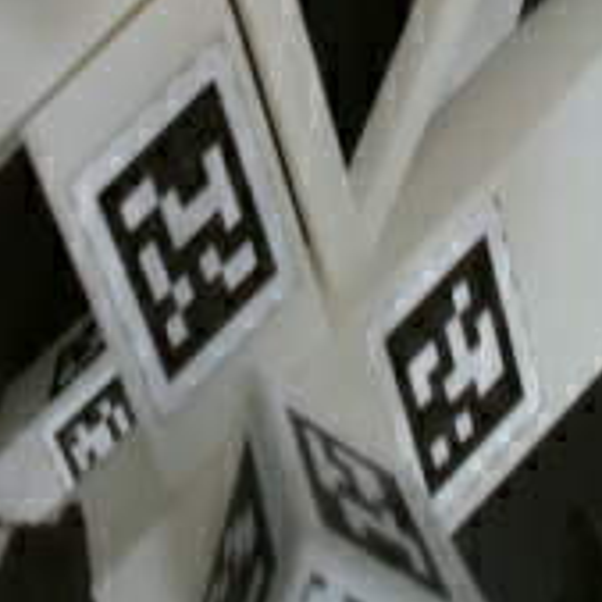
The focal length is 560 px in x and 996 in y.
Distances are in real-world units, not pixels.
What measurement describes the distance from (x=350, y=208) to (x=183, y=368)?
0.032 meters

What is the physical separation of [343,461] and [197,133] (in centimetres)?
3.4

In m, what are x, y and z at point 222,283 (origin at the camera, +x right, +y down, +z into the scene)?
(-0.012, -0.002, 0.087)

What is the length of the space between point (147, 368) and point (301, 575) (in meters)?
0.036

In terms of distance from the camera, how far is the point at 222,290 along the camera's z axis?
87 mm

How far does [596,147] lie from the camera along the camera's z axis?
3.81 inches

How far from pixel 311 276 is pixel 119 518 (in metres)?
0.040

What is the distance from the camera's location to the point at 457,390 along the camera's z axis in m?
0.099

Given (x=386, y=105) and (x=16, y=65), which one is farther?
(x=386, y=105)

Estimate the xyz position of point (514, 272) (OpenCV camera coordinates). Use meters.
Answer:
(0.036, -0.003, 0.097)

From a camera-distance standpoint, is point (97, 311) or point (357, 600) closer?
point (357, 600)

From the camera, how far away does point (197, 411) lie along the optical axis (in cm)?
8.9

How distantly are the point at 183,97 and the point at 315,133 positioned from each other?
0.074ft

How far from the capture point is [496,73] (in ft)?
0.370

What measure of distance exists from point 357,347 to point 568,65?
0.153 ft

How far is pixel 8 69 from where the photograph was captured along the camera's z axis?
7.4cm

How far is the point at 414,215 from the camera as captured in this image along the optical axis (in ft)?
0.323

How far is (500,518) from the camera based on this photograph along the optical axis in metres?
0.228

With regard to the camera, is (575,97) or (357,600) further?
(575,97)

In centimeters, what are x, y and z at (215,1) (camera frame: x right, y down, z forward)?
(-1.2, -2.4, 7.9)

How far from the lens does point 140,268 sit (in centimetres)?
8.3
